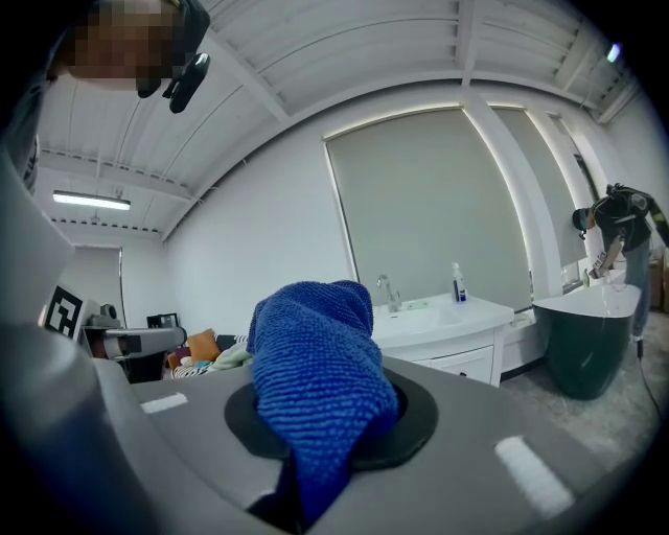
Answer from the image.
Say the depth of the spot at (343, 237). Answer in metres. 1.22 meters
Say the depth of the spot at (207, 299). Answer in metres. 1.82 meters
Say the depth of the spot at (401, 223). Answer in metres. 1.18 meters
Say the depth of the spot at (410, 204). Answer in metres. 1.15 meters
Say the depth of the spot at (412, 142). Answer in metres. 1.12 meters
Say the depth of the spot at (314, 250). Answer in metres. 1.26 meters
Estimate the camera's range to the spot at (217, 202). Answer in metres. 1.76 meters
